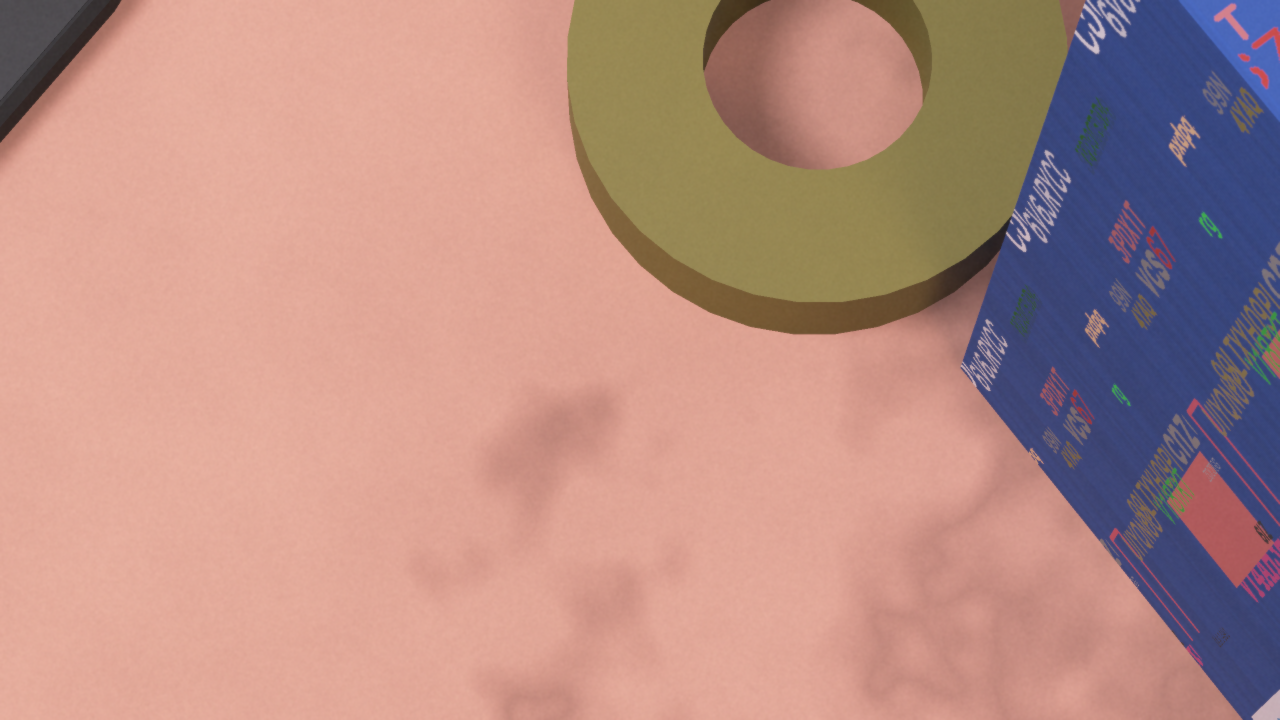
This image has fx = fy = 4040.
Measured from the camera, the point at (1170, 150) is 41.8 cm away.
Measured from the camera, the point at (1017, 65) is 56.3 cm away.
Measured from the camera, the point at (401, 113) is 58.1 cm away.
